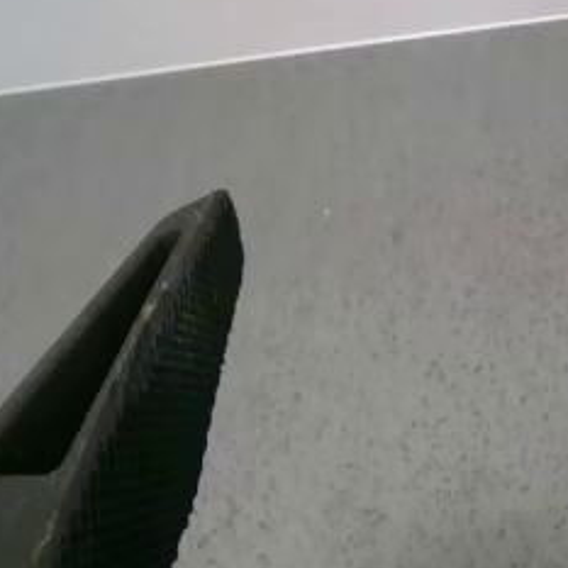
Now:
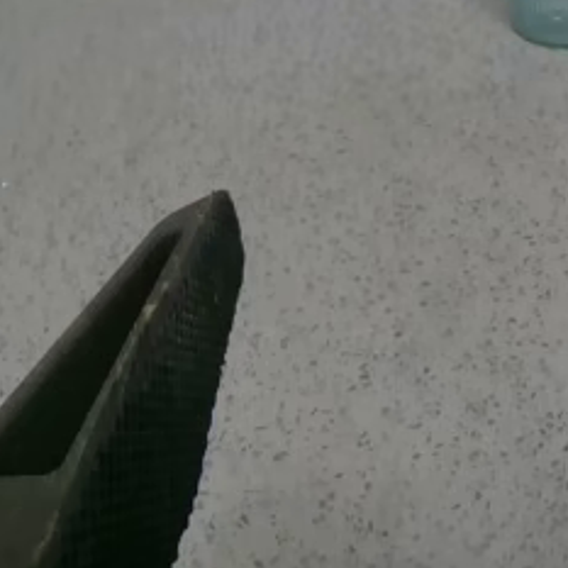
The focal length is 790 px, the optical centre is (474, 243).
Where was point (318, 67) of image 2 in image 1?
[536, 153]
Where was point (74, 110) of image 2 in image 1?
[348, 189]
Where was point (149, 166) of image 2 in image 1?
[410, 243]
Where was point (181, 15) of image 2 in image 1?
[422, 100]
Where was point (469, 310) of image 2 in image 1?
out of view
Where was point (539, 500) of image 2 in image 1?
out of view
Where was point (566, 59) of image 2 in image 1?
out of view
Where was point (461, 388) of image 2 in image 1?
out of view
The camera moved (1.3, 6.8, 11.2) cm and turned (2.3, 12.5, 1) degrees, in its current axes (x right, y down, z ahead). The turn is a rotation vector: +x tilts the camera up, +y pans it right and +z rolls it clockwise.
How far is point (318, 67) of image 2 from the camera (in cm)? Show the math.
In image 1: (536, 153)
Lens distortion: small
Without the rotation = (536, 153) rotated by (-2.3, -12.5, -1) degrees = (362, 185)
Disparity in y = 185 - 67 = 118 px
Pixels from centre = 185 - 243 = -58 px
Depth = (focal length * move down - pixels from centre * move ahead) / disparity = (790 * 6.8 - (-58) * 11.2) / 118 = (5372 - (-649.6)) / 118 = 6021.6 / 118 = 51.0 cm
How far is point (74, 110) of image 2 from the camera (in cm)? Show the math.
In image 1: (348, 189)
Lens distortion: small
Without the rotation = (348, 189) rotated by (-2.3, -12.5, -1) degrees = (162, 222)
Disparity in y = 222 - 110 = 112 px
Pixels from centre = 222 - 243 = -21 px
Depth = (focal length * move down - pixels from centre * move ahead) / disparity = (790 * 6.8 - (-21) * 11.2) / 112 = (5372 - (-235.2)) / 112 = 5607.2 / 112 = 50.1 cm
